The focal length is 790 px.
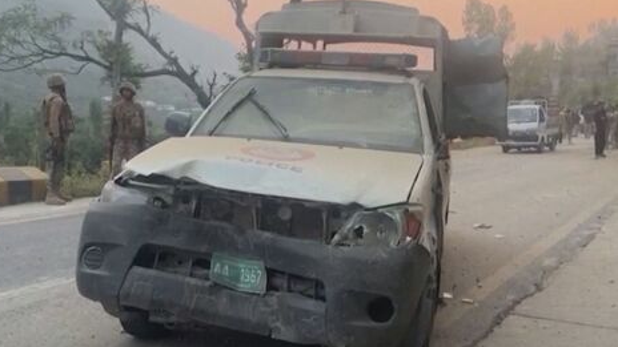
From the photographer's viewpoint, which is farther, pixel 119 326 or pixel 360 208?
pixel 119 326

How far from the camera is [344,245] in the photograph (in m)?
3.83

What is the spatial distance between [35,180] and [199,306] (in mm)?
8408

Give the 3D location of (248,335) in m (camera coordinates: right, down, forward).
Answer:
(-0.39, 1.04, 5.07)

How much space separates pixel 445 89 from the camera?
8.48 metres

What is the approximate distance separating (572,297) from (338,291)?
3761 millimetres

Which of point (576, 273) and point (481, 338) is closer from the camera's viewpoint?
point (481, 338)

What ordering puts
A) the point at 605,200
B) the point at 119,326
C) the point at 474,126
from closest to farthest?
the point at 119,326, the point at 474,126, the point at 605,200

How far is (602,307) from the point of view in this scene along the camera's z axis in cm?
651

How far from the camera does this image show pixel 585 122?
5344 centimetres

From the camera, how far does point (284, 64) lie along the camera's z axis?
622 centimetres

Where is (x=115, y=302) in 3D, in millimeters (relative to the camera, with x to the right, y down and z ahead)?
(-1000, 666, 4081)

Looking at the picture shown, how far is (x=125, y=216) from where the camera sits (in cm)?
410

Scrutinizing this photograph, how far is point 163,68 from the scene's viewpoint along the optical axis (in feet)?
100

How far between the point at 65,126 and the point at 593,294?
7.69 metres

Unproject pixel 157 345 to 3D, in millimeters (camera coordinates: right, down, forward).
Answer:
(-931, 1058, 4879)

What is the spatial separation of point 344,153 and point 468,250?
447 cm

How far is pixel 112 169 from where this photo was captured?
12.2 meters

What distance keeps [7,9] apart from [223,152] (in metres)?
25.5

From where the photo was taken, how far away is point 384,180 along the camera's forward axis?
13.7 feet

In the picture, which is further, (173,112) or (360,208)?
(173,112)

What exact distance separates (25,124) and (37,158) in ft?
43.5

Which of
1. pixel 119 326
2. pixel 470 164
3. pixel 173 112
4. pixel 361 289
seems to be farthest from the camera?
pixel 470 164
